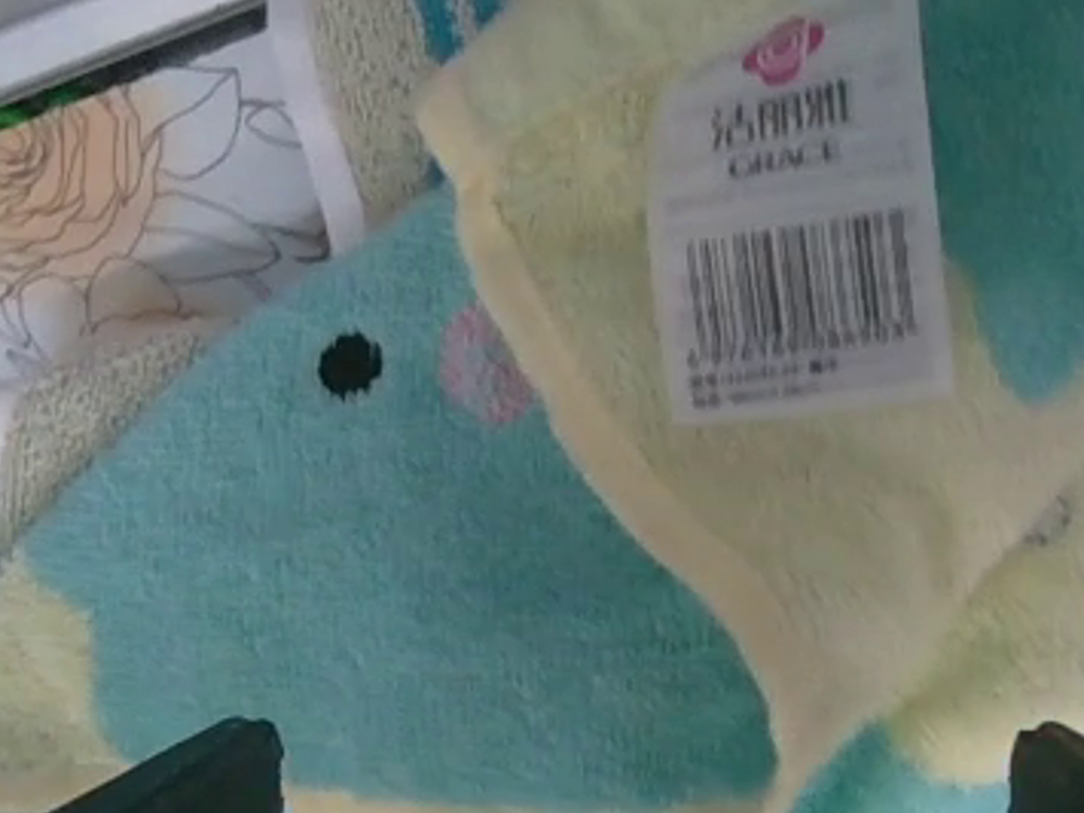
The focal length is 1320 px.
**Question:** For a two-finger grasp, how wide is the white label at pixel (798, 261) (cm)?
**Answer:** Close to 3.1cm.

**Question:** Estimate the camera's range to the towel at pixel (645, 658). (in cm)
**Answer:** The camera is 16.4cm from the towel at pixel (645, 658).

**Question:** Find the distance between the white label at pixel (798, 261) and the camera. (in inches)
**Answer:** Roughly 5.7in.

